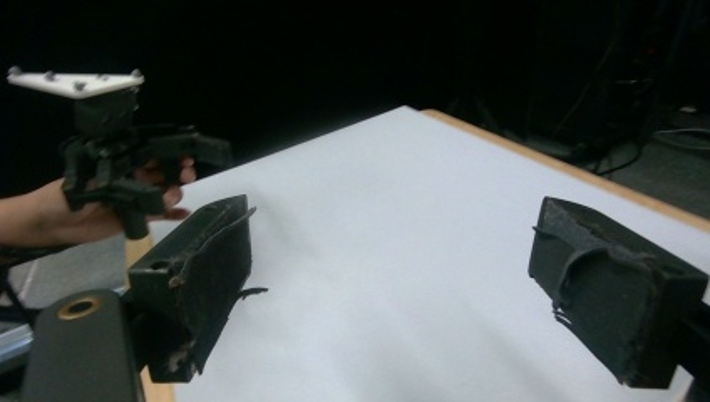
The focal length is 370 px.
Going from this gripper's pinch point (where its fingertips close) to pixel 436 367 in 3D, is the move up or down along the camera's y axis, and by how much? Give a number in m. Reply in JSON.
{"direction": "down", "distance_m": 0.126}

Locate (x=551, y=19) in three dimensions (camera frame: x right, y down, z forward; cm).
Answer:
(70.7, -64.8, 129.2)

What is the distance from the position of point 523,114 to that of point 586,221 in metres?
1.62

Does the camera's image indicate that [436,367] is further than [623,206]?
No

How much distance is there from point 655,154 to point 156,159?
191.1 cm

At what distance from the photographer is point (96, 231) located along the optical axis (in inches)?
15.06

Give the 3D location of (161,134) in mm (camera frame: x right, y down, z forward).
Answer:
(-191, -65, 360)

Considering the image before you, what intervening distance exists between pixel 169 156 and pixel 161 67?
2.852ft

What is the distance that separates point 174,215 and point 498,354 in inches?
14.78

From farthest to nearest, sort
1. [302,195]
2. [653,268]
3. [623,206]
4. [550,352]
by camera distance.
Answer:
[302,195]
[623,206]
[550,352]
[653,268]

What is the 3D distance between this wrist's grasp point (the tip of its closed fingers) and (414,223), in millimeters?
330

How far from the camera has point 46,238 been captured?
0.37m

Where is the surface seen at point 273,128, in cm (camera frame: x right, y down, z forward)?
(-28.5, -25.6, 129.3)

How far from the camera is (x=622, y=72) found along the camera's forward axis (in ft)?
4.75

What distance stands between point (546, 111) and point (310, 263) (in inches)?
56.80

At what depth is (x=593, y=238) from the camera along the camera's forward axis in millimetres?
74

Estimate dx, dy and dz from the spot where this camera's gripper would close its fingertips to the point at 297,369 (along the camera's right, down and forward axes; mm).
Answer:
(-56, 135, 191)

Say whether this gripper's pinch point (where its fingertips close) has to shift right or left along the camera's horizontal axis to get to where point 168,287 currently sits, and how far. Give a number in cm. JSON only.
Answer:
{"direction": "left", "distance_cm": 4.0}

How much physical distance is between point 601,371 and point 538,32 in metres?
1.40

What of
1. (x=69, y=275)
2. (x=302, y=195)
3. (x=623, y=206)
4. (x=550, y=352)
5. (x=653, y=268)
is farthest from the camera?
(x=69, y=275)

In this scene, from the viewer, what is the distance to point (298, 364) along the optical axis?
307 mm

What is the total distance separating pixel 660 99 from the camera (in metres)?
1.35

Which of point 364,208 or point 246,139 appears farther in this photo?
point 246,139

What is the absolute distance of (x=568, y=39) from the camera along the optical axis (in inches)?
51.34

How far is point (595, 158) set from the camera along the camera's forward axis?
1.59m

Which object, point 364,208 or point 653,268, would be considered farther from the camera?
point 364,208

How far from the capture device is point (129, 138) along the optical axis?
0.34 metres
